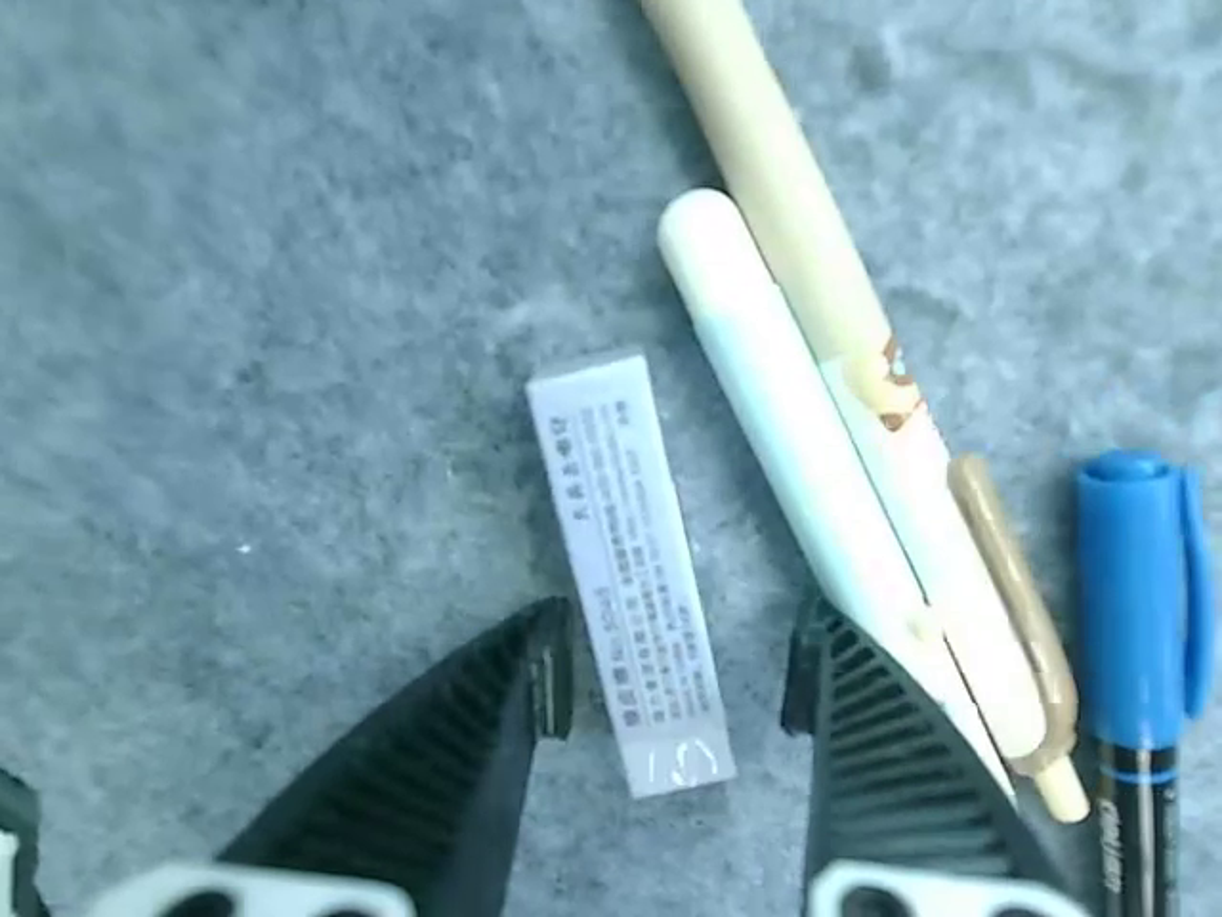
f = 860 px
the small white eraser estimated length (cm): 7
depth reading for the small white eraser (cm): 12
